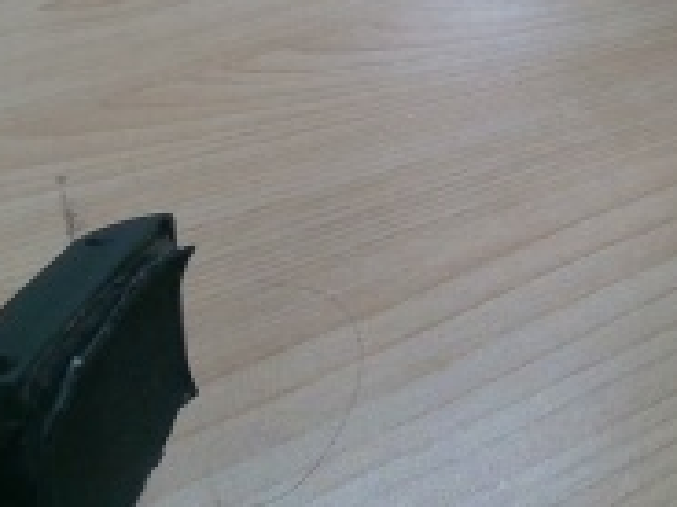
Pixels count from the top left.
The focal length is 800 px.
Prompt: How far back from the lens is pixel <424, 236>? Measure in inches. Round it. Use a full sentence.
Response: From where the picture was taken, pixel <424, 236> is about 9 inches away.

Prompt: farther from camera: pixel <524, 34> or pixel <502, 270>? Use a full sentence.
Response: Out of pixel <524, 34> and pixel <502, 270>, the one further from the camera is pixel <524, 34>.

Prompt: distance from pixel <502, 270> to pixel <123, 53>? Measure in inches. Round it. Use a full sentence.
Response: The direct distance between pixel <502, 270> and pixel <123, 53> works out to 6 inches.

Prompt: which is deeper pixel <583, 34> or pixel <575, 405>
Use a full sentence.
Response: Of pixel <583, 34> and pixel <575, 405>, the more distant from the viewpoint is pixel <583, 34>.

Prompt: Looking at this photo, what's the depth of pixel <123, 53>? Measure in inches. Round it. Tell me briefly.
Response: The picture puts pixel <123, 53> at a depth of 10 inches.

Prompt: Please tell me the depth of pixel <167, 56> as seen from the camera. Measure in inches. Round it. Use a full sentence.
Response: Seen from the camera, pixel <167, 56> lies at a depth of 10 inches.

